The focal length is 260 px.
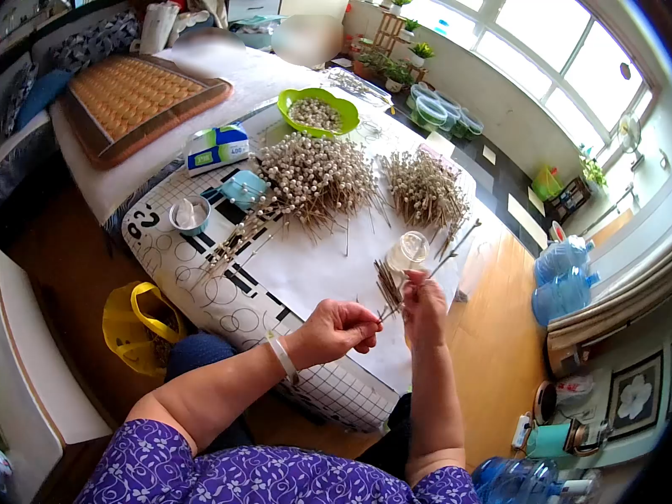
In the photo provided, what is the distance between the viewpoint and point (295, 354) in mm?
283

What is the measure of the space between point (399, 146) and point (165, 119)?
70.2 cm

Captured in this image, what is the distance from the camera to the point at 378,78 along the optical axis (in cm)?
190.8

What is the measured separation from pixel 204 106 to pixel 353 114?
43.7 centimetres

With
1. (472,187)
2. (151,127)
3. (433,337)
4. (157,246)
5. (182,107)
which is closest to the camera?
(433,337)

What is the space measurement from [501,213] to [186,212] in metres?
1.924

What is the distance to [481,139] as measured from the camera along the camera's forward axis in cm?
206.7

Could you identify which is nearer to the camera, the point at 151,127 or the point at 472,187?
the point at 151,127

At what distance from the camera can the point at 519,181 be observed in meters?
1.979

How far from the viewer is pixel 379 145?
72.6 cm

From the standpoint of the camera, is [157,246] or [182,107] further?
[182,107]

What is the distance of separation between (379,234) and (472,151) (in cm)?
192.2

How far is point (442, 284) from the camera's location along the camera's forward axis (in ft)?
1.832

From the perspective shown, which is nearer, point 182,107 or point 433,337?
point 433,337

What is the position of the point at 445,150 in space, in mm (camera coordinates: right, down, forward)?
(840, -752, 1709)

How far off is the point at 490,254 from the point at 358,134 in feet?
2.410

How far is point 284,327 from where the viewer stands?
415 millimetres

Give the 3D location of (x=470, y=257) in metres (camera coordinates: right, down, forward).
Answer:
(0.531, 0.024, 0.917)

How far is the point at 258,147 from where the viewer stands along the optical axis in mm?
581

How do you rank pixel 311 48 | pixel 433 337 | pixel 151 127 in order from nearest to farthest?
pixel 433 337, pixel 151 127, pixel 311 48

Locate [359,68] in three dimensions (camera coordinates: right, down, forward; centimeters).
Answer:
(23.8, -154.7, 177.2)

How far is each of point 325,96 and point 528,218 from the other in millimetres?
1895

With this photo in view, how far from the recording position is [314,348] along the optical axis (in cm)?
28.1
